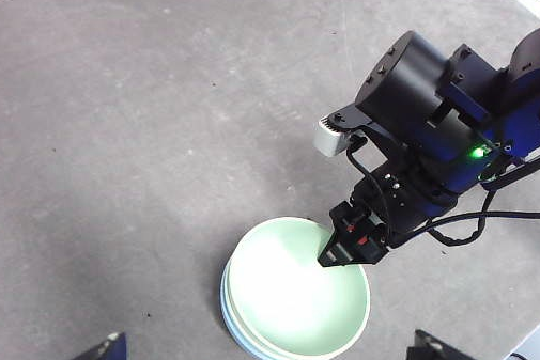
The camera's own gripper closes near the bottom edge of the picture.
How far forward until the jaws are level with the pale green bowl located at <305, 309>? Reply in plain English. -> That'd be 13.6 inches.
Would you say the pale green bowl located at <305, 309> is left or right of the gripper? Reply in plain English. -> Right, no doubt.
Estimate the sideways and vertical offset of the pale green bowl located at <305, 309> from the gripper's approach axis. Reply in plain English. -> Go 1.5 inches to the right and 6.6 inches down.
